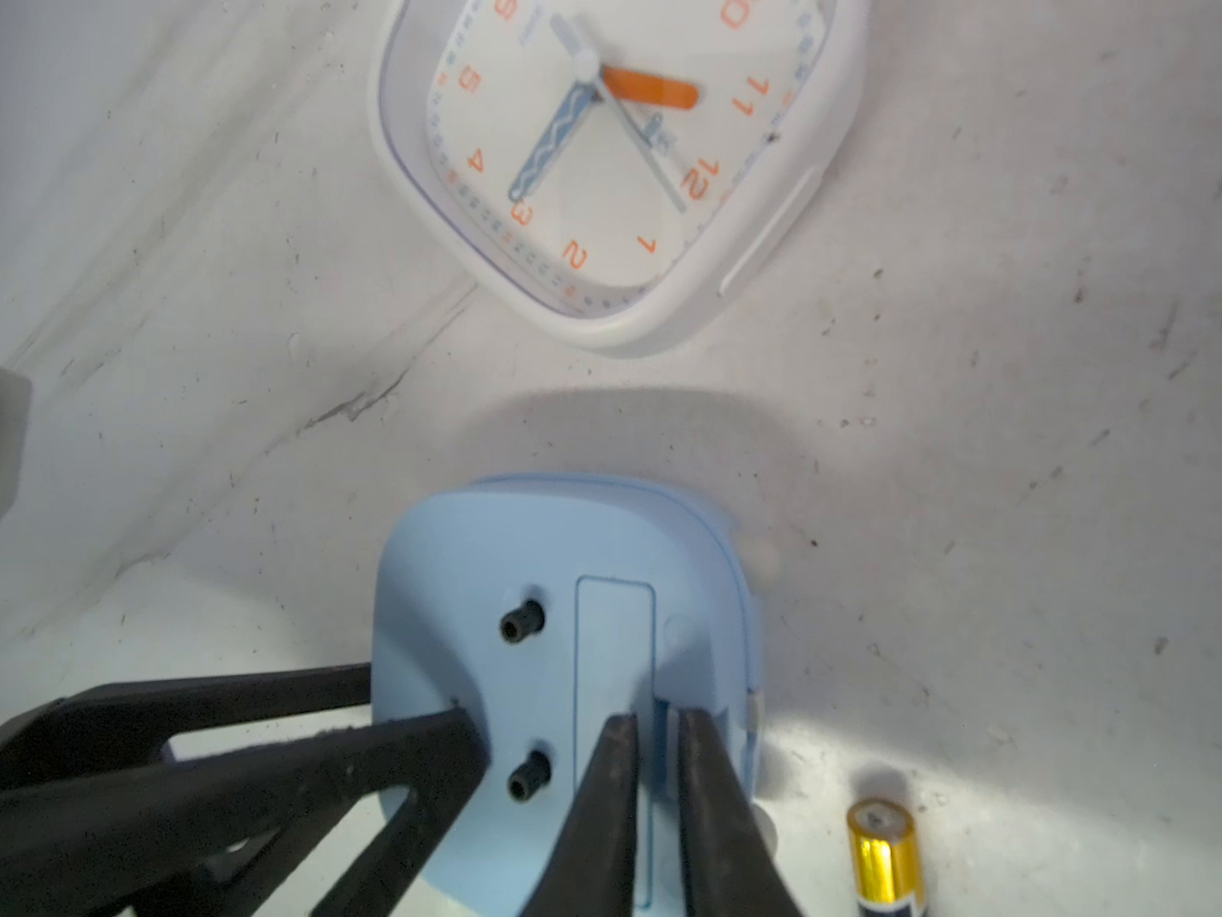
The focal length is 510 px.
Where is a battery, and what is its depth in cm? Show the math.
Location: (883, 826)
Endpoints: (853, 863), (919, 854)
Size in the image = √((919 - 853)² + (863 - 854)²) = 67 px
Actual size ≈ 1.4 cm
Distance from the camera = focal length × actual size / size in the image = 510 × 1.4 / 67 = 10.7 cm
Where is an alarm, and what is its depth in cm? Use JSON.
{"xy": [608, 144], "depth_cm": 11.0}
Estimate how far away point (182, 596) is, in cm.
22.4
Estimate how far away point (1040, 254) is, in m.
0.11
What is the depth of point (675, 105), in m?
0.10
